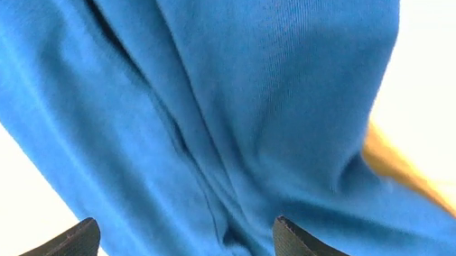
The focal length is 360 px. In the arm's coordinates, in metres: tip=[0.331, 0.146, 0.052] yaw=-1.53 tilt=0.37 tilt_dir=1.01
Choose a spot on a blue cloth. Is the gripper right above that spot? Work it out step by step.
Blue cloth: at (189, 98)
Where the gripper would land: (205, 179)
Error right in the image ≈ -0.007 m
Error up in the image ≈ 0.040 m
Image right, in the arm's axes = (cos(yaw), sin(yaw)) = (cos(-1.53), sin(-1.53)) = (0.041, -0.999)
Image up, in the arm's axes = (-sin(yaw), cos(yaw)) = (0.999, 0.041)
Move = error right * image right + error up * image up = -0.007 * (0.041, -0.999) + 0.040 * (0.999, 0.041) = (0.040, 0.009) m
Target = tip + move = (0.331, 0.146) + (0.040, 0.009) = (0.371, 0.155) m
Length of the move = sqrt(0.040^2 + 0.009^2) = 0.041 m
Lined up (within 0.02 m)? 0.041 >= 0.02, so no
